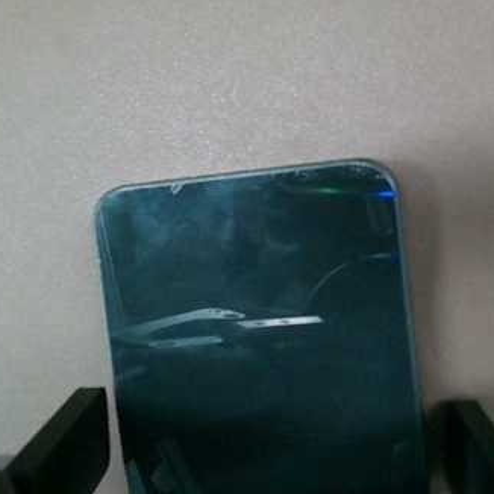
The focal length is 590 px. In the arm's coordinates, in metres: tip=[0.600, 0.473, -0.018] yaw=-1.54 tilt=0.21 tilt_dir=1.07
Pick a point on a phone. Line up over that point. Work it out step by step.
Phone: pixel (261, 349)
Spot straight below the gripper: (283, 406)
Error right in the picture ≈ 0.003 m
Error up in the picture ≈ 0.024 m
Picture right, in the arm's axes = (cos(yaw), sin(yaw)) = (cos(-1.54), sin(-1.54)) = (0.031, -1.000)
Picture up, in the arm's axes = (-sin(yaw), cos(yaw)) = (1.000, 0.031)
Move = error right × picture right + error up × picture up = 0.003 × (0.031, -1.000) + 0.024 × (1.000, 0.031) = (0.024, -0.002) m
New position = tip + move = (0.600, 0.473) + (0.024, -0.002) = (0.624, 0.471) m
Length of the move = √(0.024² + (-0.002)²) = 0.024 m
Lined up before moving (within 0.02 m)? 0.024 ≥ 0.02, so no
